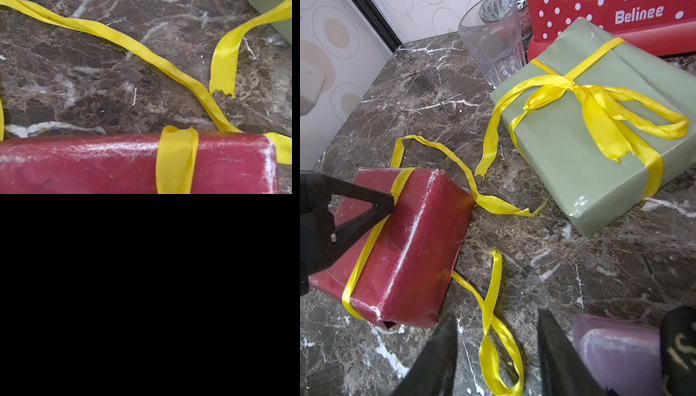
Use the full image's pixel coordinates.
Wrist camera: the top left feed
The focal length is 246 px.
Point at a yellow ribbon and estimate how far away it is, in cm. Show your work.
Location: (176, 169)
Edge pixels: (156, 180), (191, 185)
Apparent span = √((191 - 156)² + (185 - 180)²) = 35 px
Physical span ≈ 1.4 cm
Depth = focal length × physical span / apparent span = 246 × 1.4 / 35 = 9.8 cm
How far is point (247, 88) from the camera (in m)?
0.183
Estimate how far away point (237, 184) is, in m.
0.098
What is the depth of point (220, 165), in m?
0.099
